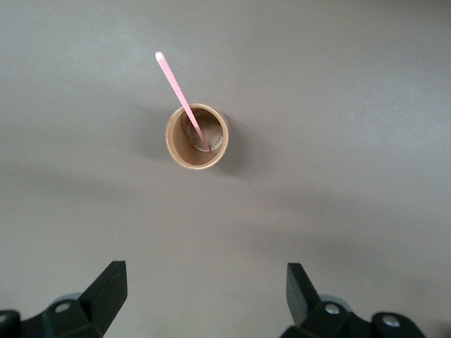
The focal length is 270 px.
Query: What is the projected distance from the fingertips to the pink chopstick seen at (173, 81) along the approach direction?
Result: To be level with the pink chopstick seen at (173, 81), the gripper must still advance 5.5 inches.
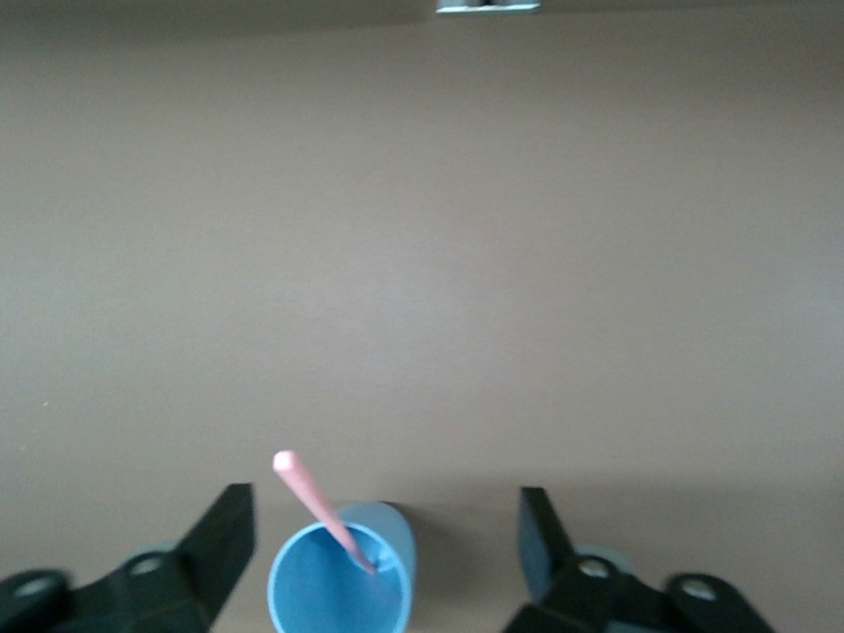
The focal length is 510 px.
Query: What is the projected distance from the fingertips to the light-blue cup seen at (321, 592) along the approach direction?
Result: To be level with the light-blue cup seen at (321, 592), the gripper must still advance 5.7 inches.
